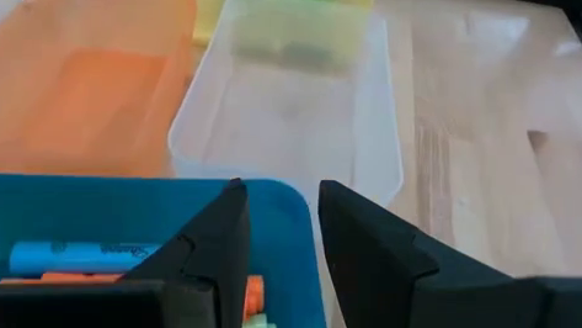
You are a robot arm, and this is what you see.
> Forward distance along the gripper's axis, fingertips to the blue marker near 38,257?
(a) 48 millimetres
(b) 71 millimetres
b
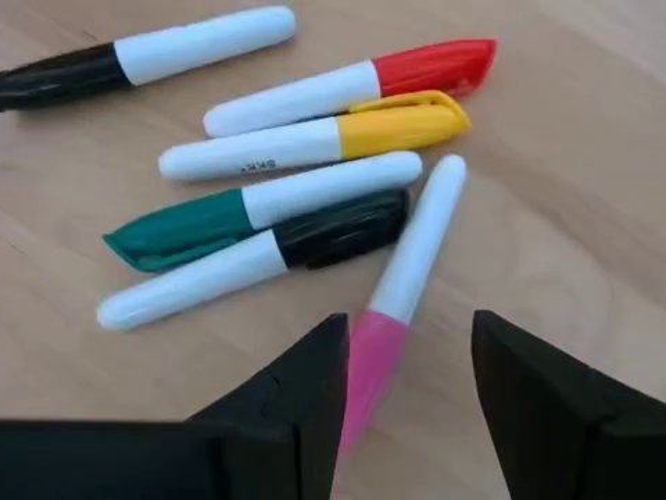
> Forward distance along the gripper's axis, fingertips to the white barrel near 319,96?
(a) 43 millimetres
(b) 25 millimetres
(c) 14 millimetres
a
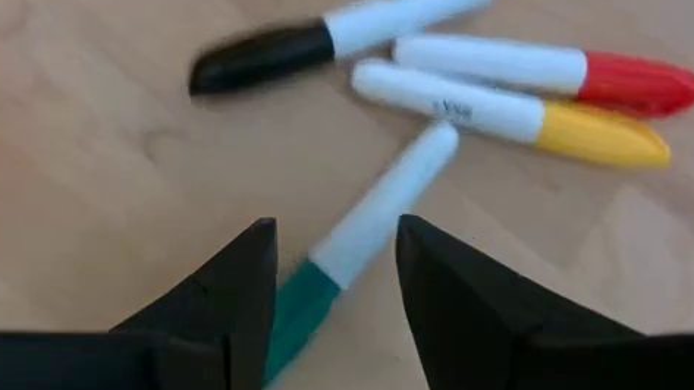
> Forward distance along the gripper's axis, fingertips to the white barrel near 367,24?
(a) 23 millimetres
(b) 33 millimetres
b
